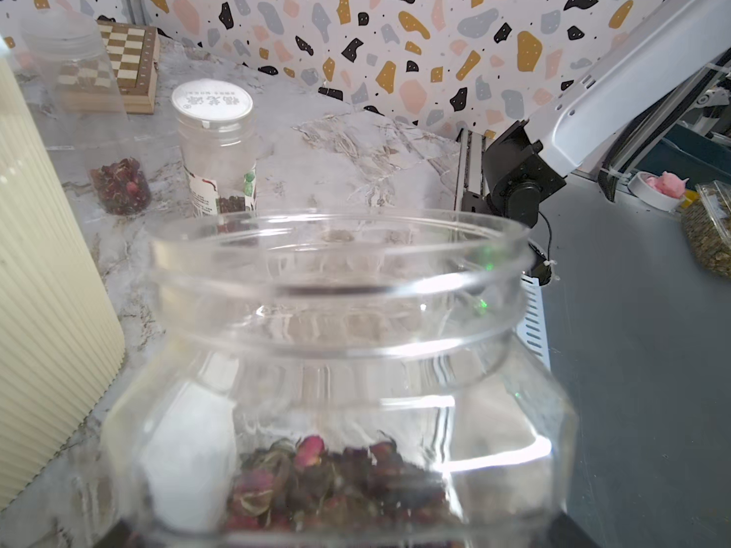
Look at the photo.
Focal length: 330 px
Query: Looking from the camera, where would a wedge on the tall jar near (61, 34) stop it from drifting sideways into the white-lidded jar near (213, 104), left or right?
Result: Right
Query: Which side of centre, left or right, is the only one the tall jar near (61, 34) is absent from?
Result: Right
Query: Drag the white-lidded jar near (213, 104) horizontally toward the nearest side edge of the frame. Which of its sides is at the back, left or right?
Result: Right
